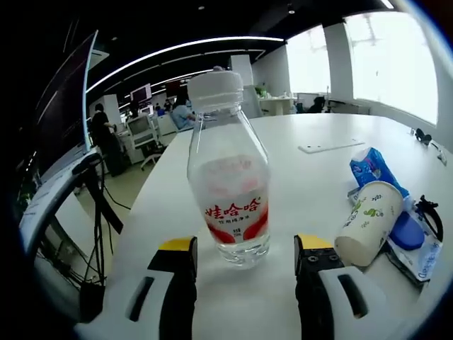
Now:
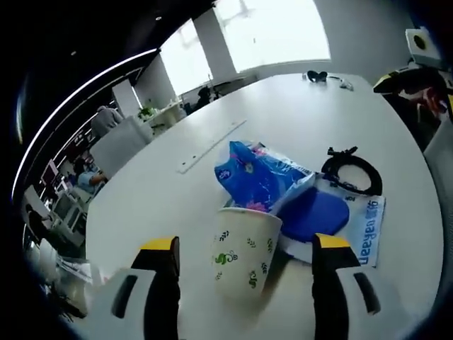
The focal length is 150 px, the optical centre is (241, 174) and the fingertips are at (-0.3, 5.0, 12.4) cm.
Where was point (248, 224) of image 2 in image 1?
[393, 198]
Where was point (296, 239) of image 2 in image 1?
[391, 239]
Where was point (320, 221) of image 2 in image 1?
[405, 236]
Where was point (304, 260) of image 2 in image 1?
[397, 256]
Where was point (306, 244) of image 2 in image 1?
[396, 246]
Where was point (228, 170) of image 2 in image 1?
[360, 167]
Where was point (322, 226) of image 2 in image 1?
[405, 240]
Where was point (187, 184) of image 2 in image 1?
[312, 164]
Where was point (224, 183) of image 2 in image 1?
[356, 175]
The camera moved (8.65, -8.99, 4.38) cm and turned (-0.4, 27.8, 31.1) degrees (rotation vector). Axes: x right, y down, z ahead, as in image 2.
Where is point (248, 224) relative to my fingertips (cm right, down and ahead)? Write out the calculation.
Match in image 1: (393, 198)
Lens distortion: too large to triangulate
Depth by eye: about 11.9 cm
Right of the camera: about 0.6 cm
Down from the camera: about 4.2 cm
From the fingertips = (right, down, depth) - fingertips = (0.6, 4.2, 11.9) - (-0.3, 5.0, 12.4) = (0.9, -0.8, -0.5) cm
Would closing now pinch that exact spot? yes
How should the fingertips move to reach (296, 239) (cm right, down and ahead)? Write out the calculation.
Match in image 1: (391, 239)
Lens distortion: too large to triangulate
Depth by eye: about 15.3 cm
Right of the camera: about 6.3 cm
Down from the camera: about 7.6 cm
From the fingertips = (right, down, depth) - fingertips = (6.3, 7.6, 15.3) - (-0.3, 5.0, 12.4) = (6.6, 2.6, 2.9) cm
Would closing now pinch that exact spot? no
